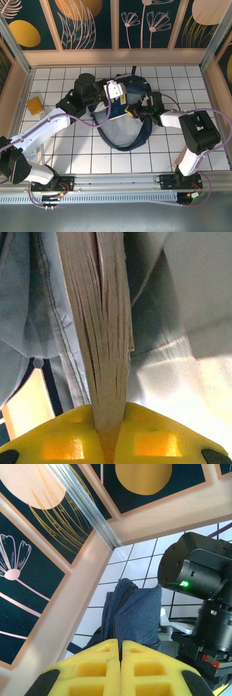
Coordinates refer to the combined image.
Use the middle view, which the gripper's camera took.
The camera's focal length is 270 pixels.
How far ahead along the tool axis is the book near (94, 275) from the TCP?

0.010 meters

